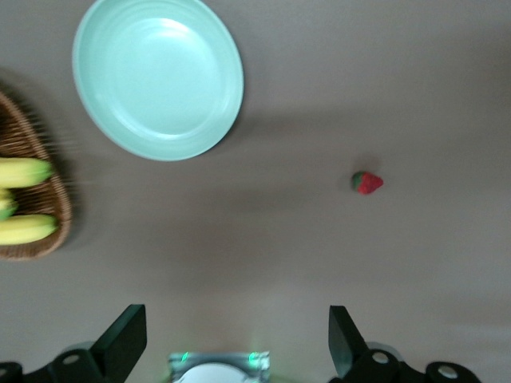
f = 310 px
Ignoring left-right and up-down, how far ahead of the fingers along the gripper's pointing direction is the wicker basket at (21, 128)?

~25.5 centimetres

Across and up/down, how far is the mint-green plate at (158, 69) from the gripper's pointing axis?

Left 11.2 centimetres / up 19.7 centimetres

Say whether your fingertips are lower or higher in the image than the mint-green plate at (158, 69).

Lower

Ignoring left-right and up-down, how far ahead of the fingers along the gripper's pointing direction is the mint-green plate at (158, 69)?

~23.2 centimetres

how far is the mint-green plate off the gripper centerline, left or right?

Left 11.2 centimetres

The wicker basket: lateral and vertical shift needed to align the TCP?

Left 30.4 centimetres / up 12.9 centimetres

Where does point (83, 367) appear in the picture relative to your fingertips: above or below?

Below

